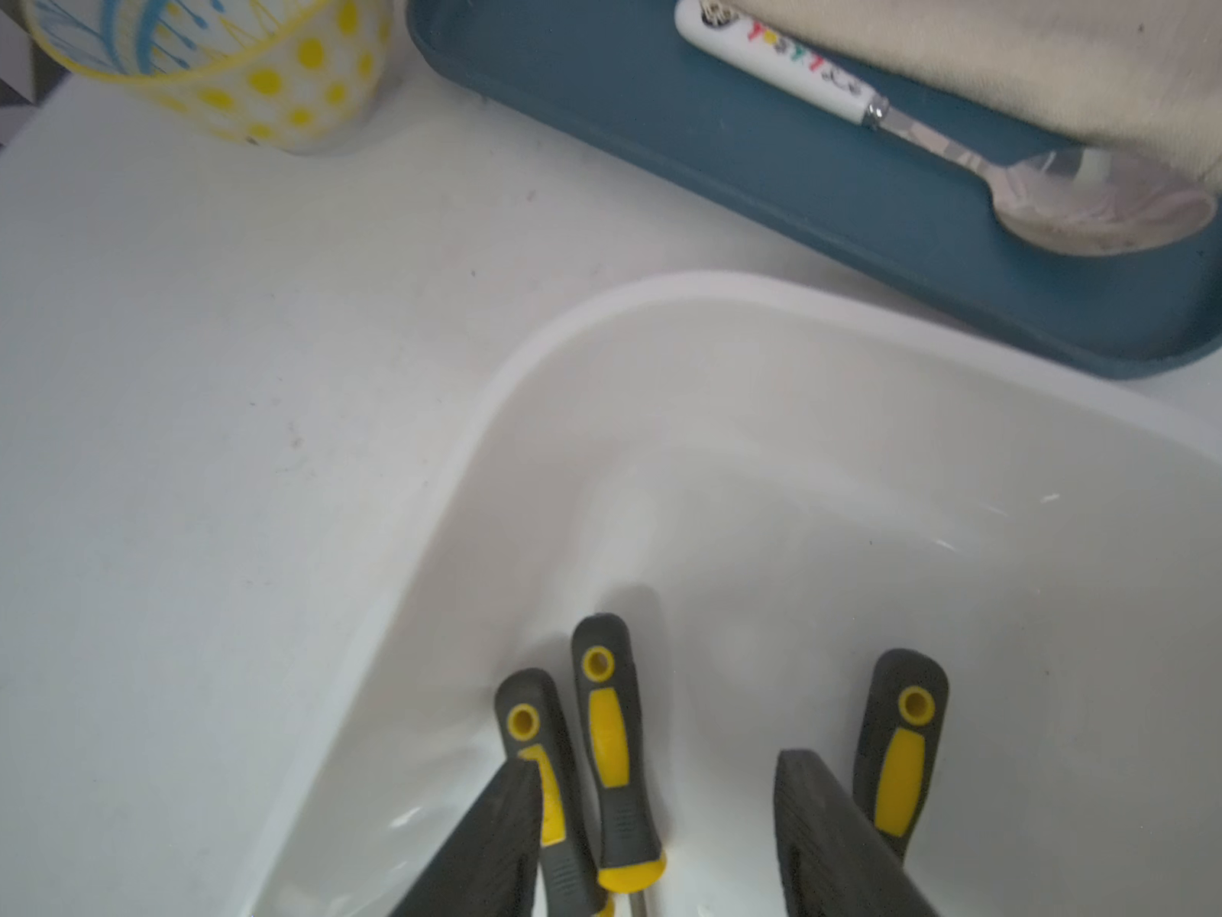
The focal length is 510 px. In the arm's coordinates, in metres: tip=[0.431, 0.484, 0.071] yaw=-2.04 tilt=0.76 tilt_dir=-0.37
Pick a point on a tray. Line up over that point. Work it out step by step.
Tray: pixel (596, 65)
Going straight down, the gripper lands at: (648, 729)
Error right in the image ≈ -0.015 m
Error up in the image ≈ 0.210 m
Image right, in the arm's axes = (cos(yaw), sin(yaw)) = (cos(-2.04), sin(-2.04)) = (-0.452, -0.892)
Image up, in the arm's axes = (-sin(yaw), cos(yaw)) = (0.892, -0.452)
Move = error right × image right + error up × image up = -0.015 × (-0.452, -0.892) + 0.210 × (0.892, -0.452) = (0.194, -0.082) m
Target = tip + move = (0.431, 0.484) + (0.194, -0.082) = (0.625, 0.402) m
Length of the move = √(0.194² + (-0.082)²) = 0.211 m
Lined up before the move (within 0.02 m)? 0.211 ≥ 0.02, so no
